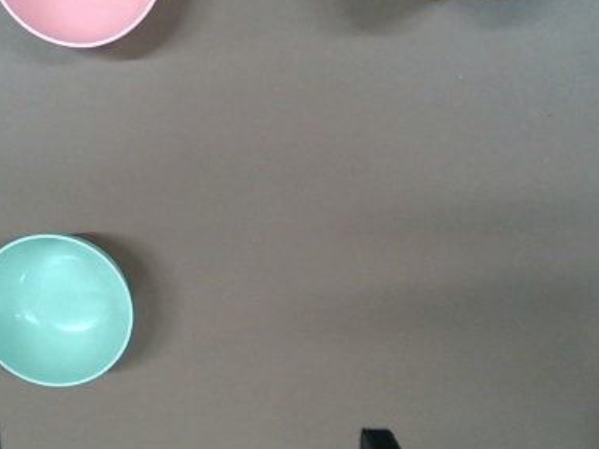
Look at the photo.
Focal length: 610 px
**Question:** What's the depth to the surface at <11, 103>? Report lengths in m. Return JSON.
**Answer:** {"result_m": 0.499}

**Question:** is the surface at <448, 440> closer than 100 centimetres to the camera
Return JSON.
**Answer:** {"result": true}

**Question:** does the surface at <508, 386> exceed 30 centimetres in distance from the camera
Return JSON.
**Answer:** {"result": true}

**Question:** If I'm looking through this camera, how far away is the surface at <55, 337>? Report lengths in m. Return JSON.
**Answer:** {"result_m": 0.531}

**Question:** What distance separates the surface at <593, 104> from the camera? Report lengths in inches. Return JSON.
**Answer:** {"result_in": 21.4}

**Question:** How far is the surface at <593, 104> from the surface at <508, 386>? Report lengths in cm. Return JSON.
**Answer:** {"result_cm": 26.3}

